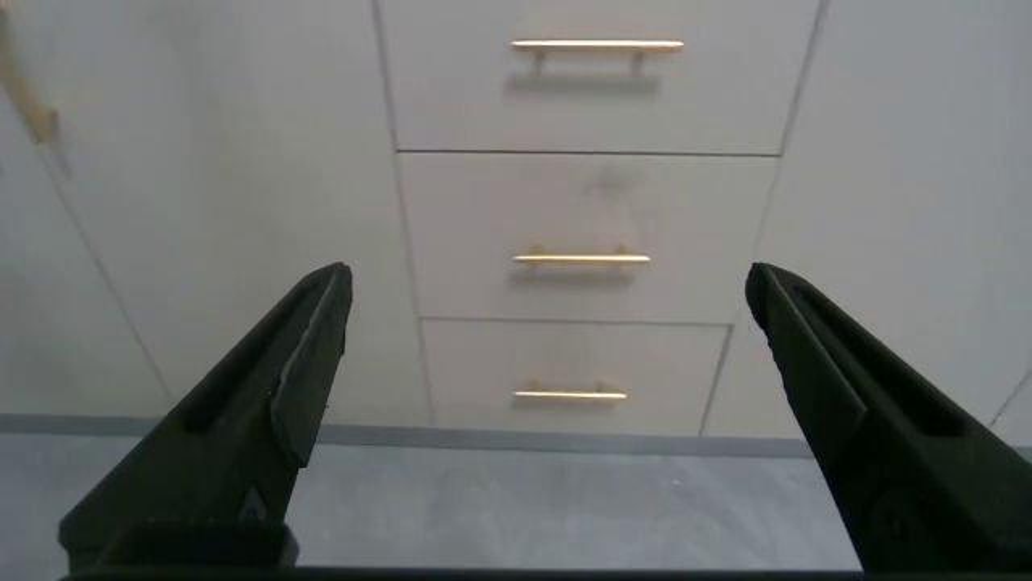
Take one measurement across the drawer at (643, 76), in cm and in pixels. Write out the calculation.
True size ≈ 37.8 cm
Opposite edges: (391, 76), (798, 76)
Size in pixels = 798 - 391 = 407 px
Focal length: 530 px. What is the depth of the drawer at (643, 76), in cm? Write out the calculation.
Depth = focal length * true size / size in pixels = 530 * 37.8 / 407 = 49.2 cm
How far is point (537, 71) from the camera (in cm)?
48.8
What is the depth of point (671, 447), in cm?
81.9
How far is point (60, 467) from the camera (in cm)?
83.1
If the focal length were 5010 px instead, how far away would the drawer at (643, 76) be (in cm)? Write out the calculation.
Depth = focal length * true size / size in pixels = 5010 * 37.8 / 407 = 465.3 cm
